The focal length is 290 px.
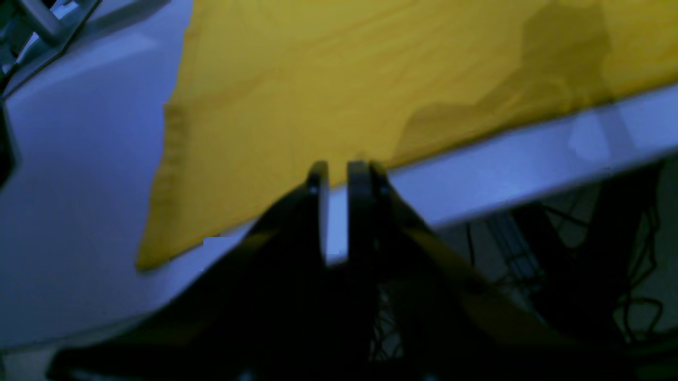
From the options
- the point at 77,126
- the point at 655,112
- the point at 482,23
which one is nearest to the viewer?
the point at 655,112

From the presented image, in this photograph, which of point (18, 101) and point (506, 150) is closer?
point (506, 150)

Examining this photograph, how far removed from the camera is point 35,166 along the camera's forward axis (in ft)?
1.207

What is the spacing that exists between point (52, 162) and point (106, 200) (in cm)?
17.2

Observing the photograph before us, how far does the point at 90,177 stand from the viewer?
306 millimetres

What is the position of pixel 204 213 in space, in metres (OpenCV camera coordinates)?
(-0.105, 0.015, 0.214)

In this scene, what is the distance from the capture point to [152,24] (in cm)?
45.4

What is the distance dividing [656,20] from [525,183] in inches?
5.17

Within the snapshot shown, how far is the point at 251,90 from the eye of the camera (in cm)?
26.2

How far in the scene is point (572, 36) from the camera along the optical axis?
0.176m

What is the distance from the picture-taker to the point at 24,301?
0.825 ft

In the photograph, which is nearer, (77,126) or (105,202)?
(105,202)

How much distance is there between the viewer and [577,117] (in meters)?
0.155

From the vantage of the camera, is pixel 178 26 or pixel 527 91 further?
pixel 178 26

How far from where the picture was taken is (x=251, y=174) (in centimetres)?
21.5

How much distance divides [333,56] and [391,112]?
0.287ft

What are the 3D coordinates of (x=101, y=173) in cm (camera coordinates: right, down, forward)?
(-25.6, -2.1, 30.0)

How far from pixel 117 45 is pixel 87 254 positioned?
0.395 metres

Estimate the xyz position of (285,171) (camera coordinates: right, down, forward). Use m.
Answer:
(-0.042, -0.015, 0.204)

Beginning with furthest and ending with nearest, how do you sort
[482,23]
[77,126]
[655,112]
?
[77,126], [482,23], [655,112]

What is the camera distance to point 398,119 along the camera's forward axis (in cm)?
19.1

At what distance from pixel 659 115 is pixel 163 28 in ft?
1.831

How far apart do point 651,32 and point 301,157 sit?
0.730 ft
